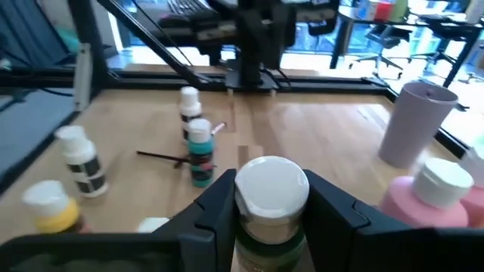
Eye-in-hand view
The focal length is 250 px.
**Question:** Tell me the width of the teal bottle near 200,138 in the real world. (Unit: inches) Just the number.
**Answer:** 1.2

**Question:** I'm trying to figure out if the teal bottle near 200,138 or the white cap near 442,182 is closer to the camera. Which?
**Answer:** white cap

